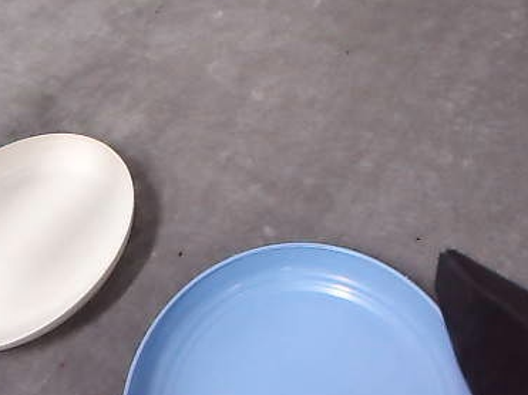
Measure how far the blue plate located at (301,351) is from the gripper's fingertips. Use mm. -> Close to 296 mm.
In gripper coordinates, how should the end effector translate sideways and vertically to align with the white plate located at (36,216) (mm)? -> Move the gripper 136 mm left and 196 mm down.
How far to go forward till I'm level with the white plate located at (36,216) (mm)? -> Roughly 362 mm ahead of the tips.
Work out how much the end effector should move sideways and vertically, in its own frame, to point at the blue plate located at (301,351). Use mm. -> To line the gripper up with the blue plate located at (301,351) in its own frame, it should move 60 mm right and 201 mm down.
